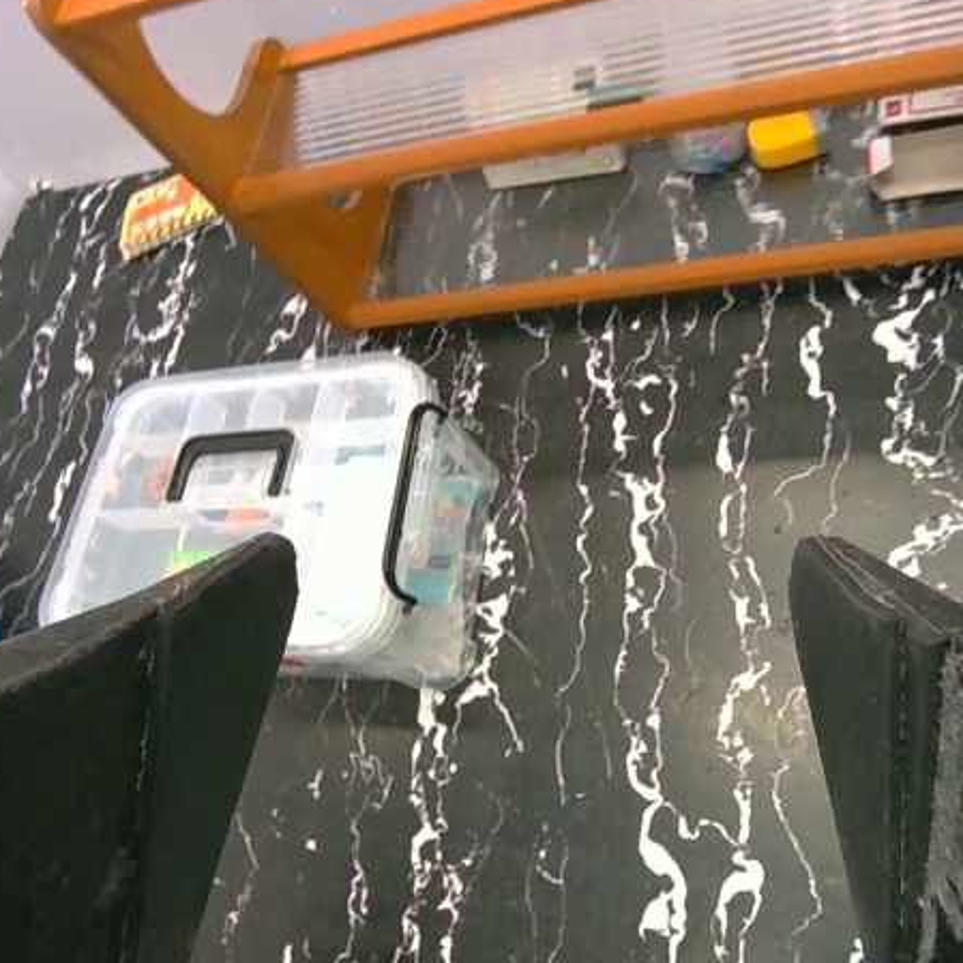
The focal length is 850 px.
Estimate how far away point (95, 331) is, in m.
0.766
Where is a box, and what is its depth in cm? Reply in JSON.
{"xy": [339, 457], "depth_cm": 44.9}
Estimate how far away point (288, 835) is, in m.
0.505
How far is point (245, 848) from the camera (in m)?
0.509
